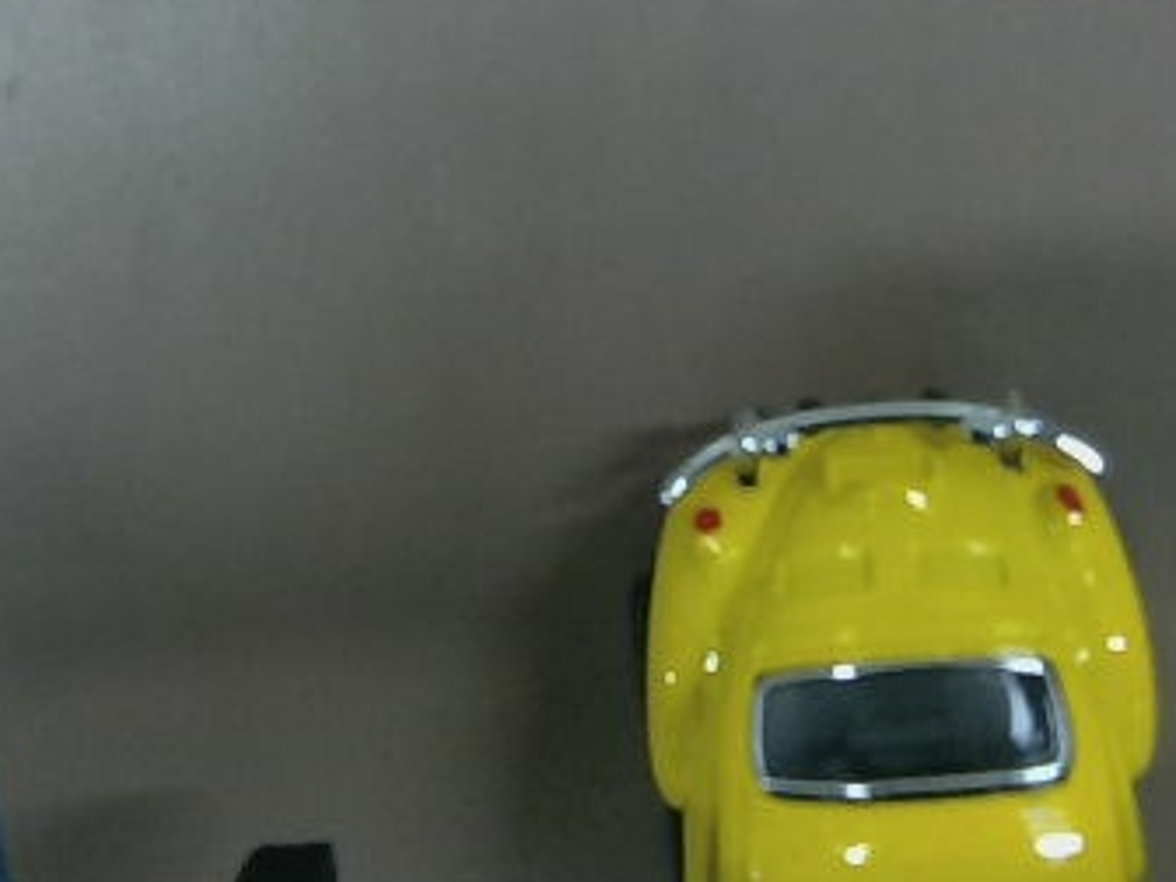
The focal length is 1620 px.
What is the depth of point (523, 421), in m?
0.167
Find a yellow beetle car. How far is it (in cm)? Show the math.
Position in the image: (897, 642)
Opposite edges: (656, 775), (1142, 775)
Apparent size = 1142 - 656 = 486 px
True size ≈ 4.3 cm
Distance from the camera = focal length × true size / apparent size = 1620 × 4.3 / 486 = 14.3 cm
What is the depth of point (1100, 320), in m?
0.162
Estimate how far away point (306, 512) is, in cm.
17.0
